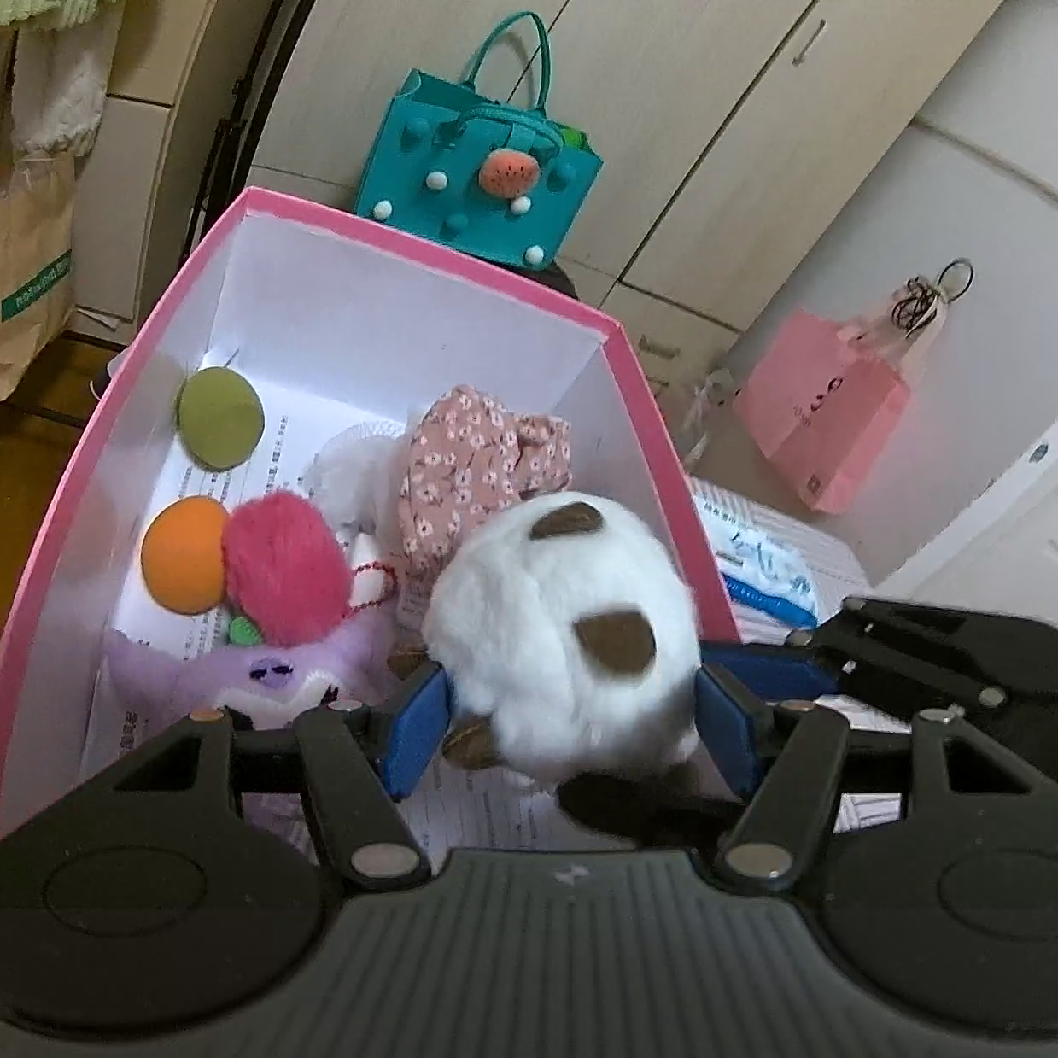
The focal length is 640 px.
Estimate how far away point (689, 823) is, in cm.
12.9
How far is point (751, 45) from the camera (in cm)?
79.9
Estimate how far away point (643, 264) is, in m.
1.131
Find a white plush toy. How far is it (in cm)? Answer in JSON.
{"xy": [561, 624], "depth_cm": 13.9}
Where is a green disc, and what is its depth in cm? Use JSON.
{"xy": [221, 417], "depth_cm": 25.0}
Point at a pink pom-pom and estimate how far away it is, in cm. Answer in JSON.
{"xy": [288, 573], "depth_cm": 19.6}
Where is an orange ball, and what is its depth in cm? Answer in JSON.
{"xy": [185, 556], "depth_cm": 19.8}
